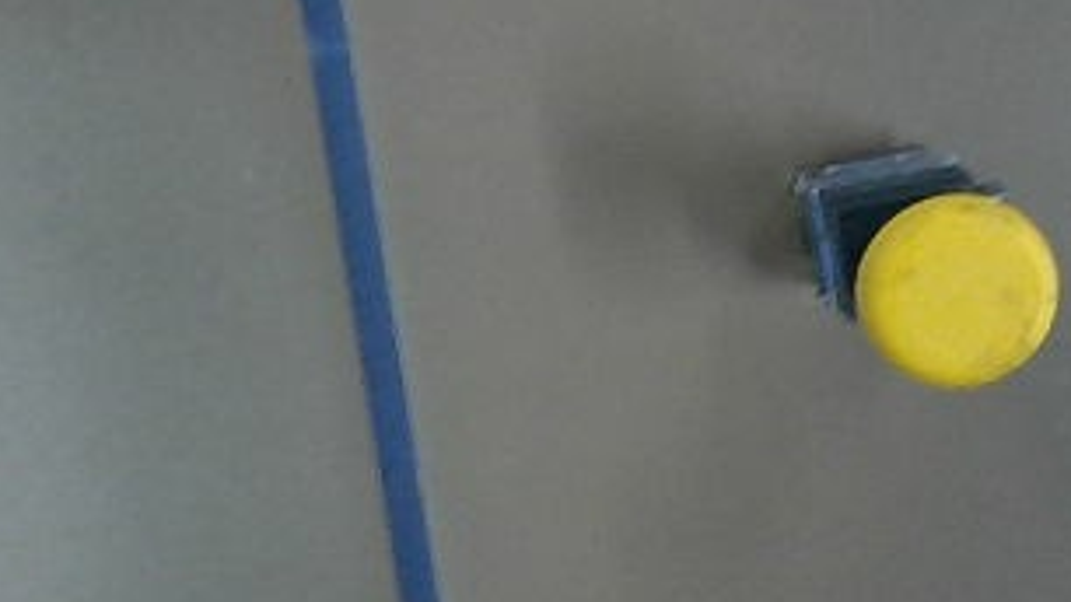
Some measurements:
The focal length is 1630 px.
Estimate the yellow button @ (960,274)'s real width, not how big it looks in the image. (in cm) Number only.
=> 3.8
